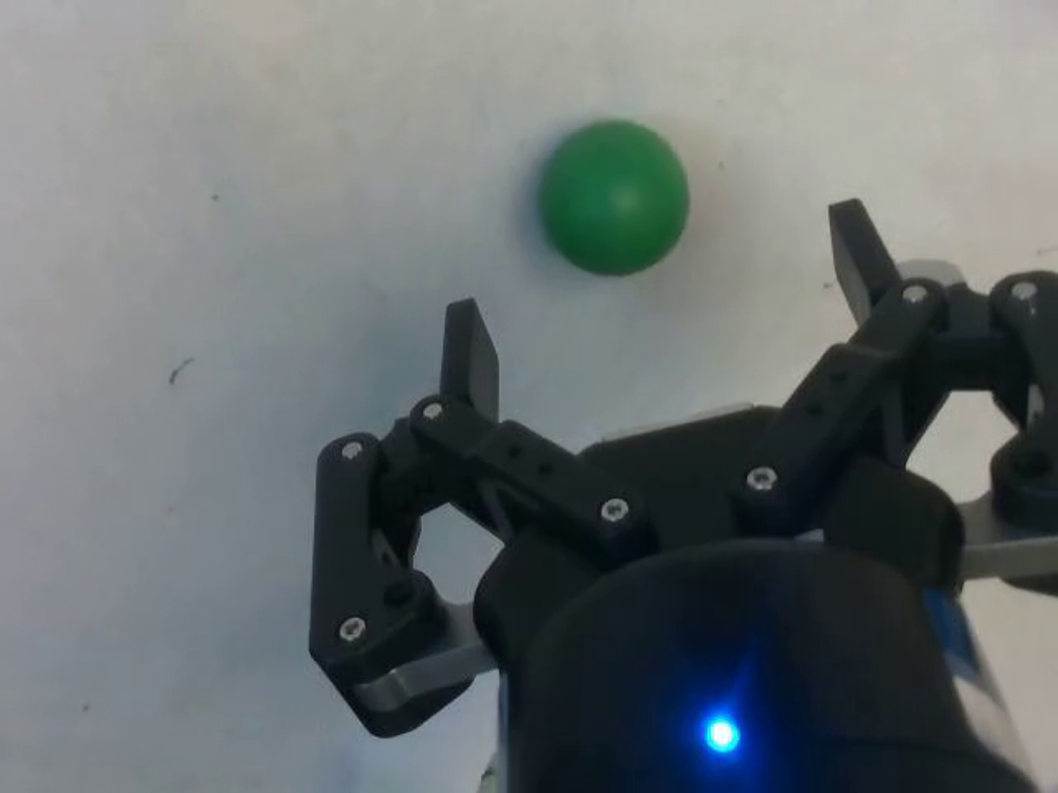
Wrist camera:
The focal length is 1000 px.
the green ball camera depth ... 275 mm
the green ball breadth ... 42 mm
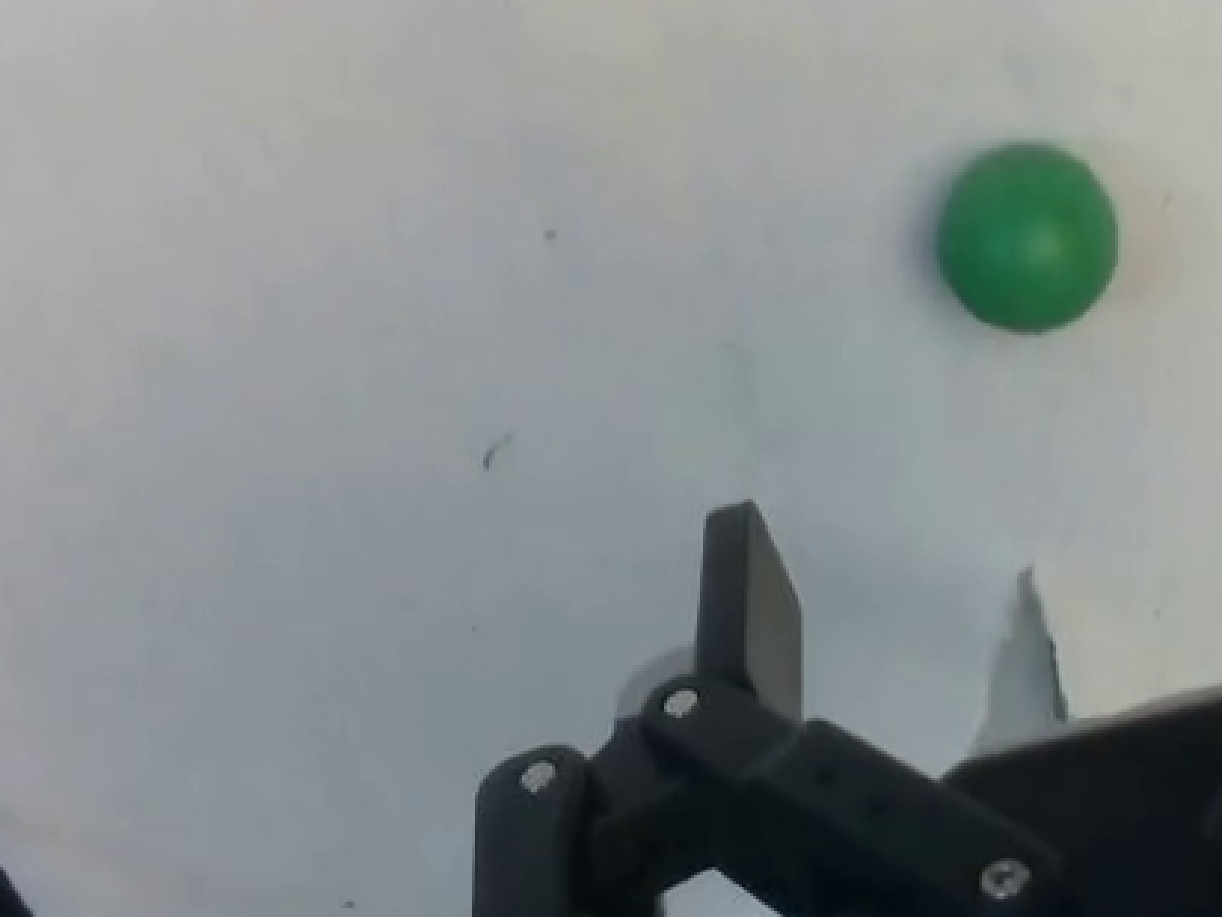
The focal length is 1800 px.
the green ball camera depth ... 417 mm
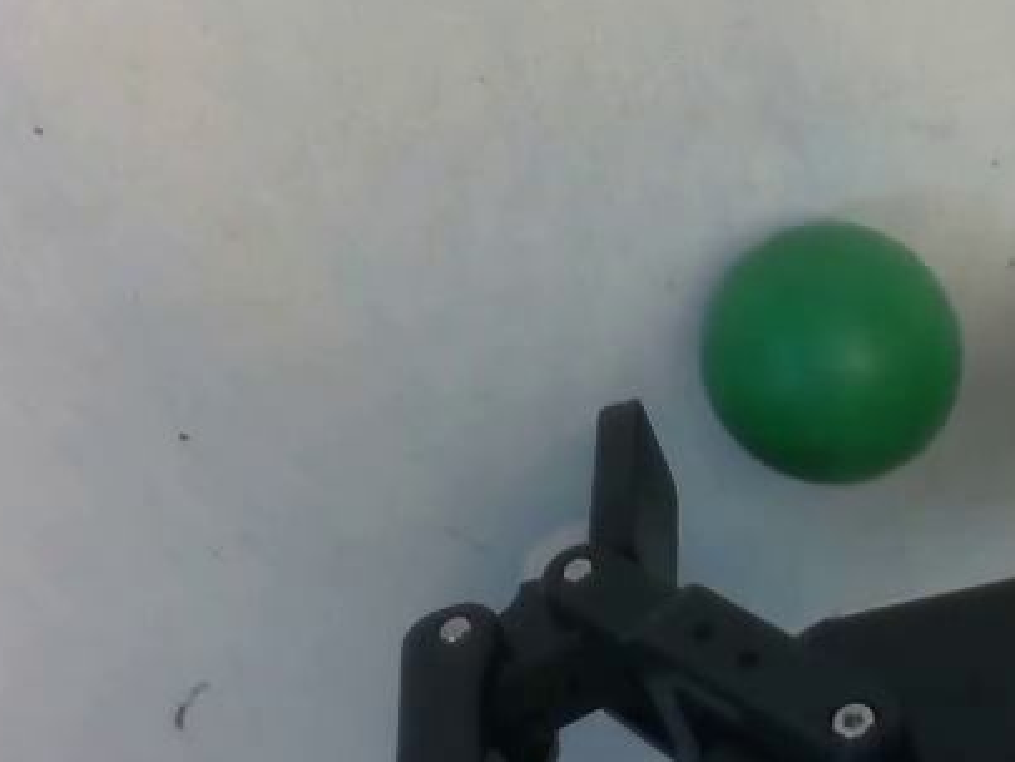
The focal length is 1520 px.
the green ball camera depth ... 240 mm
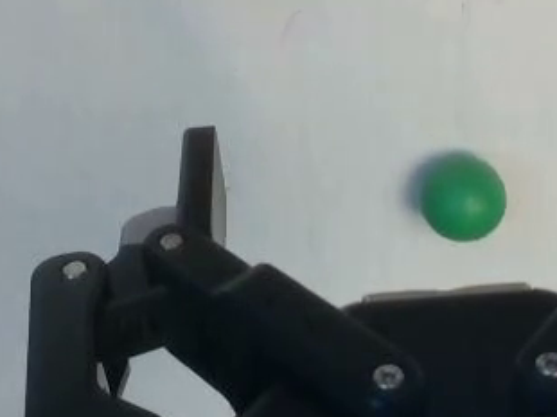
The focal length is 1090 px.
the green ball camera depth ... 543 mm
